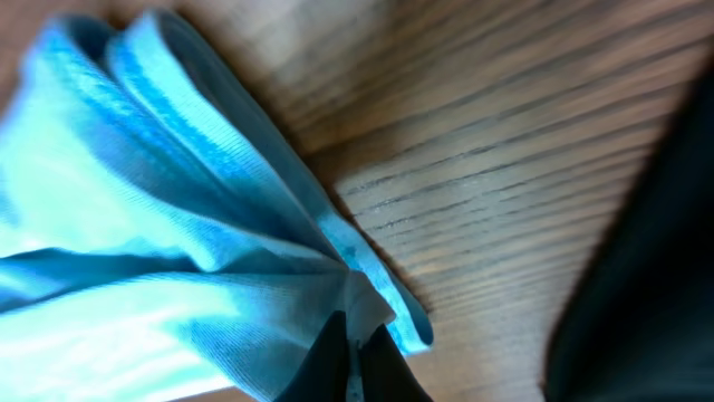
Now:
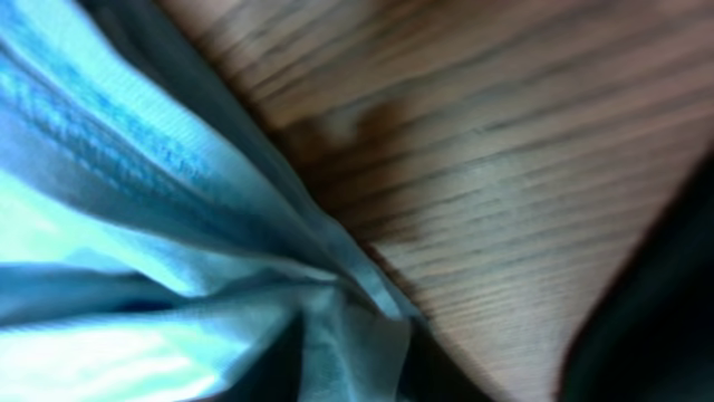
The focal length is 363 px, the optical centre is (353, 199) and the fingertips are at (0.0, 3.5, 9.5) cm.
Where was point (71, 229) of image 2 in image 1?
[140, 219]
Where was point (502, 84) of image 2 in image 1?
[481, 120]
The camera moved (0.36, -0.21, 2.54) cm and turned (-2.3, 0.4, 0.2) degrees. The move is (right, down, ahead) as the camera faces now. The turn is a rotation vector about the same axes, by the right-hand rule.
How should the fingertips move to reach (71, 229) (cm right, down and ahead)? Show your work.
Match in image 1: (140, 219)
Lens distortion: small
Without the rotation = (140, 219) rotated by (2.3, -0.4, -0.2) degrees = (137, 205)
Parallax in x = 137 - 71 = 66 px
Pixels from centre = 137 - 353 = -216 px
Depth = (focal length * move right - pixels from centre * move ahead) / parallax = (363 * 0.36 - (-216) * 2.54) / 66 = (130.68 - (-548.64)) / 66 = 679.32 / 66 = 10.3 cm
Right of the camera = (x - centre x) * depth / focal length = (71 - 353) * 10.3 / 363 = -8.0 cm
Down from the camera = (y - centre y) * depth / focal length = (229 - 199) * 10.3 / 363 = 0.9 cm
Offset = (right, down, depth) - fingertips = (-8.0, 0.9, 10.3) - (0.0, 3.5, 9.5) = (-8.0, -2.6, 0.8) cm
Would closing now pinch that exact spot? no
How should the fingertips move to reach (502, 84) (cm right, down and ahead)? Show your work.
Match in image 1: (481, 120)
Lens distortion: small
Without the rotation = (481, 120) rotated by (2.3, -0.4, -0.2) degrees = (479, 104)
Parallax in x = 479 - 502 = -23 px
Pixels from centre = 479 - 353 = 126 px
Depth = (focal length * move right - pixels from centre * move ahead) / parallax = (363 * 0.36 - 126 * 2.54) / (-23) = (130.68 - 320.04) / (-23) = -189.36 / (-23) = 8.2 cm
Right of the camera = (x - centre x) * depth / focal length = (502 - 353) * 8.2 / 363 = 3.4 cm
Down from the camera = (y - centre y) * depth / focal length = (84 - 199) * 8.2 / 363 = -2.6 cm
Offset = (right, down, depth) - fingertips = (3.4, -2.6, 8.2) - (0.0, 3.5, 9.5) = (3.4, -6.1, -1.3) cm
Would closing now pinch that exact spot? no
